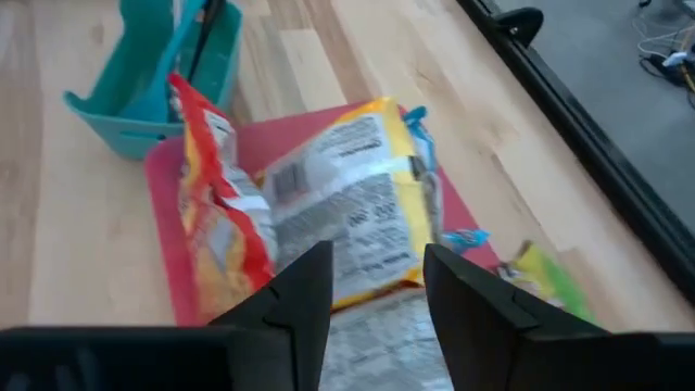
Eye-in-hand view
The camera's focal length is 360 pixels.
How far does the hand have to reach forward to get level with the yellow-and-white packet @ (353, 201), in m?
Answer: 0.085
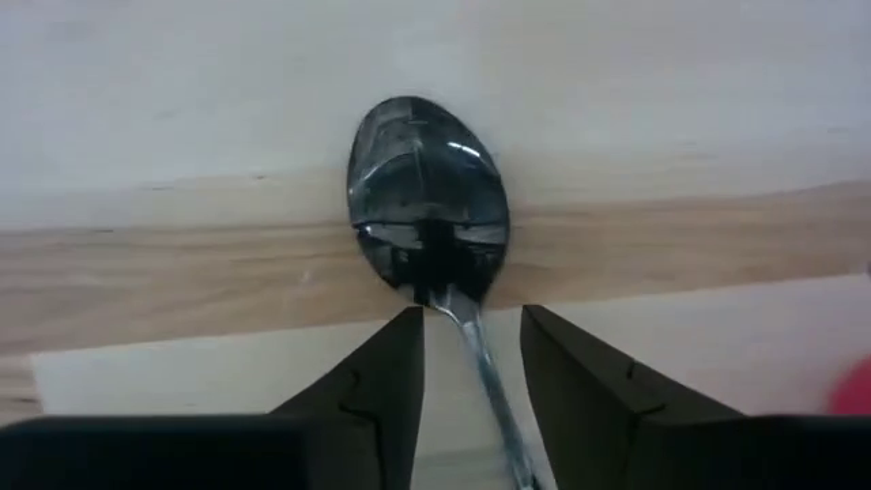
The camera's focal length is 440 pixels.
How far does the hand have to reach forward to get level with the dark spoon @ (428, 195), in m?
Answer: 0.013
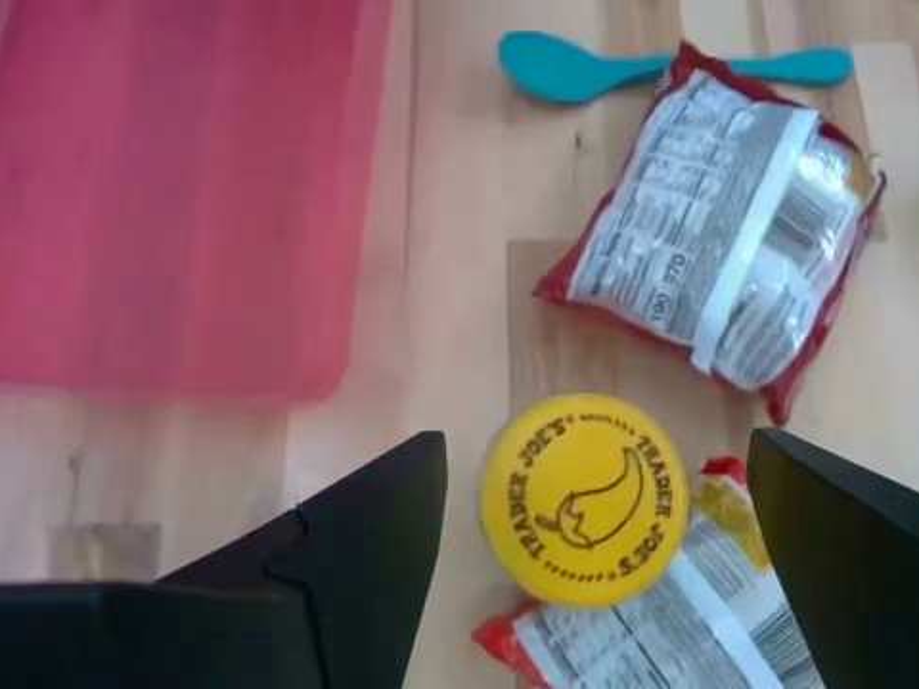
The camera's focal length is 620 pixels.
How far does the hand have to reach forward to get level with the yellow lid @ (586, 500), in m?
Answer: 0.022
